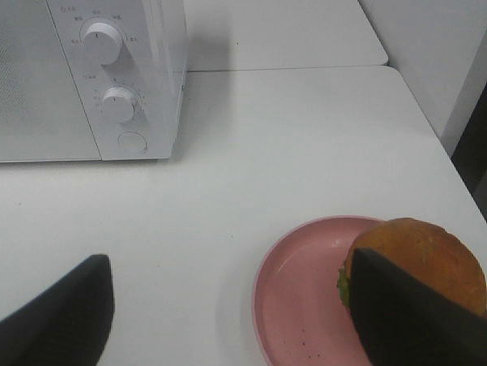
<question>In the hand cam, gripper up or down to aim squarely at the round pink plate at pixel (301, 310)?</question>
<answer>down</answer>
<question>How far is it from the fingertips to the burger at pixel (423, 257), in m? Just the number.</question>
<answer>0.225</answer>
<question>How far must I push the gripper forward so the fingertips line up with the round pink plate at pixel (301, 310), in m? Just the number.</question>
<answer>0.208</answer>
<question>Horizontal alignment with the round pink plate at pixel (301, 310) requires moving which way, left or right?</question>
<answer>right</answer>
